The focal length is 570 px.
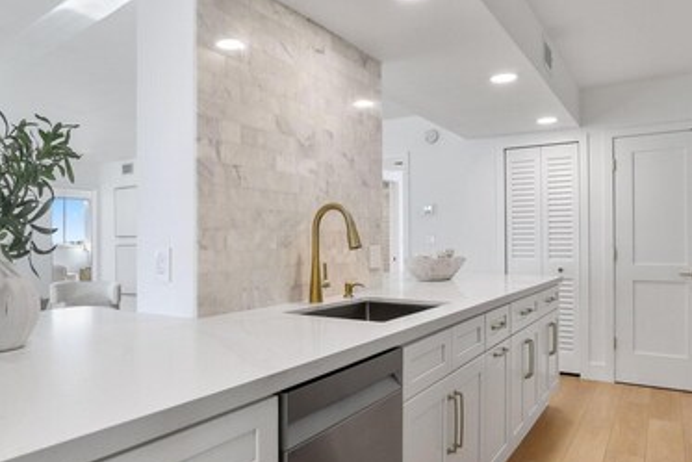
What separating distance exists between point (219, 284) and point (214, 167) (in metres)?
0.39

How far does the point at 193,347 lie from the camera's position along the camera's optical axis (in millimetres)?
1250

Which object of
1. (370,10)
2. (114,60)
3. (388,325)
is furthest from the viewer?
(114,60)

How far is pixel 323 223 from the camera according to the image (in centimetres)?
250

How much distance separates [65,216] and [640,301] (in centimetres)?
724

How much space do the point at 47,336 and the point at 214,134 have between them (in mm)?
836

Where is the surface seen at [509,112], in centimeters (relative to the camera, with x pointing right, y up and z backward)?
(110, 82, -427)

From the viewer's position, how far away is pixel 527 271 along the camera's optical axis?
16.6ft

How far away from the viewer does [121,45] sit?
136 inches

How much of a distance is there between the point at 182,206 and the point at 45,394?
3.32 ft

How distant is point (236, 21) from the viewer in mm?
1974

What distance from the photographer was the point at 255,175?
2033mm

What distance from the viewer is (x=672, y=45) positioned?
3957 mm

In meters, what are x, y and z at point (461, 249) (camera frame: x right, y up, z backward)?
(0.99, -0.18, -5.33)

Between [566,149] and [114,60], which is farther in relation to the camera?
[566,149]

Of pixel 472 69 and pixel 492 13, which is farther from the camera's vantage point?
pixel 472 69

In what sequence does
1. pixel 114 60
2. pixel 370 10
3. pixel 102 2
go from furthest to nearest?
pixel 114 60, pixel 102 2, pixel 370 10

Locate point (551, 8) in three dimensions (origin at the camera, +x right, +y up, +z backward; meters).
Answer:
(1.04, 1.15, -3.25)

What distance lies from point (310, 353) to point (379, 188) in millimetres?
1818

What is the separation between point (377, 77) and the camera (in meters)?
2.98

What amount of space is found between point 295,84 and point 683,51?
2.96m

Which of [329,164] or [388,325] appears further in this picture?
[329,164]

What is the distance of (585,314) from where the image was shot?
4847mm
